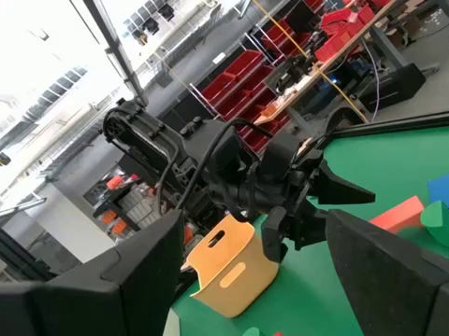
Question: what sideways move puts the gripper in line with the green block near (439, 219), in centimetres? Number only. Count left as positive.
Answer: -19.3

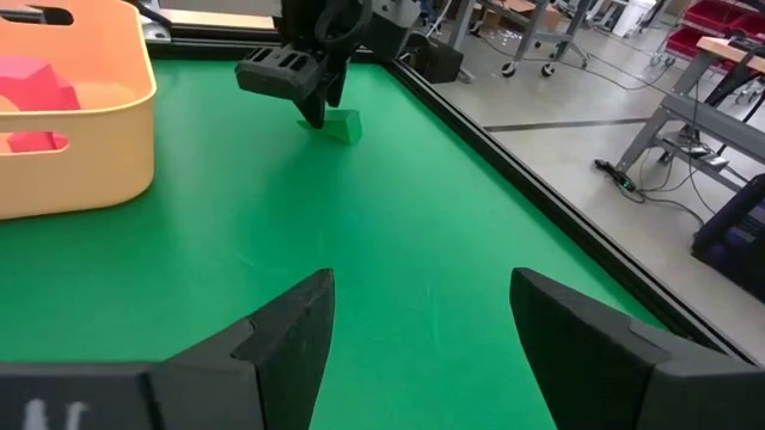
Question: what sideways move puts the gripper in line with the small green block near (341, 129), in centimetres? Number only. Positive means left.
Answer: 5.2

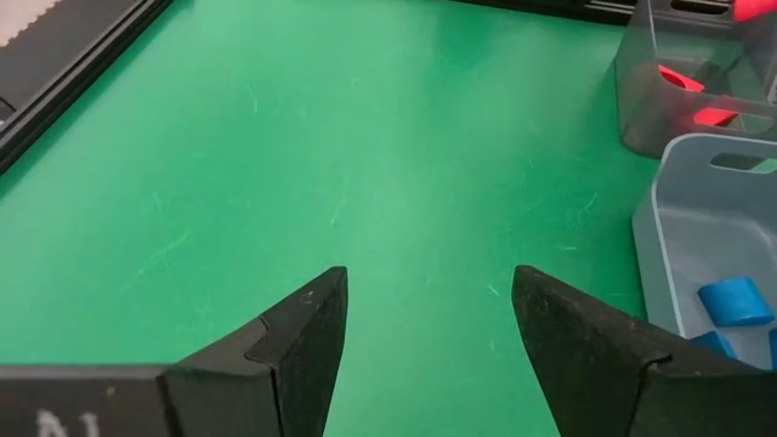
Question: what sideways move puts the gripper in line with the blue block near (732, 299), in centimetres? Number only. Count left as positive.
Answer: -24.0

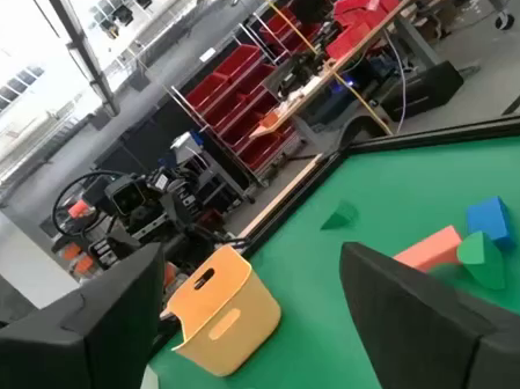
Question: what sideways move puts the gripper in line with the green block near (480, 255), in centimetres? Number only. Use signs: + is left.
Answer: -19.3

